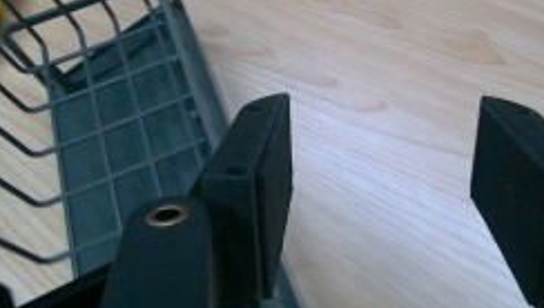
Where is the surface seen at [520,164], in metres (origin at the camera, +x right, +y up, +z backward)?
(0.043, -0.002, -0.079)

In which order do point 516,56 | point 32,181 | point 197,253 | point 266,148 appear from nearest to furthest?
point 197,253
point 266,148
point 516,56
point 32,181

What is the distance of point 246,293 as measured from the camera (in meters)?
0.08

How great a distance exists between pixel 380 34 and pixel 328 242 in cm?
13.6

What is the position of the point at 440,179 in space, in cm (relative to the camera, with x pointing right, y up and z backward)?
(8.7, -1.3, -24.2)

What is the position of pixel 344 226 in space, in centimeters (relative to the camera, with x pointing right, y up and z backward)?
(3.7, -3.6, -24.1)

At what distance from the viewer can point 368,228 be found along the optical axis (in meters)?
0.24

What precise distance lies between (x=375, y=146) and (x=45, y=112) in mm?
199

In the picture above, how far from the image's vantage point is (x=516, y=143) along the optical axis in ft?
0.26

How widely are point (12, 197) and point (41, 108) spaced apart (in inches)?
2.03

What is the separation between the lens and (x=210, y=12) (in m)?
0.33

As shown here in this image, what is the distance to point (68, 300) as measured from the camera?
0.232ft

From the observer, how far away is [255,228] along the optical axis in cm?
7.9

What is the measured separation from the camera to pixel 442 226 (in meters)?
0.23

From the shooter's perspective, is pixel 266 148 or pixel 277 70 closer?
pixel 266 148

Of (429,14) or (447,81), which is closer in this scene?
(447,81)

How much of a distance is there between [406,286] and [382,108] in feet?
0.33

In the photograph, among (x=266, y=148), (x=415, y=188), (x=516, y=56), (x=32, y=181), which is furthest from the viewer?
(x=32, y=181)

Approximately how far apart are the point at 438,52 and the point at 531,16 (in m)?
0.07

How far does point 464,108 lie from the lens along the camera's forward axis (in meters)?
0.26

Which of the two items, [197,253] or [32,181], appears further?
[32,181]

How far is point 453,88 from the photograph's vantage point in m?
0.27

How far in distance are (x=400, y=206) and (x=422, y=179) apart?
0.02 metres
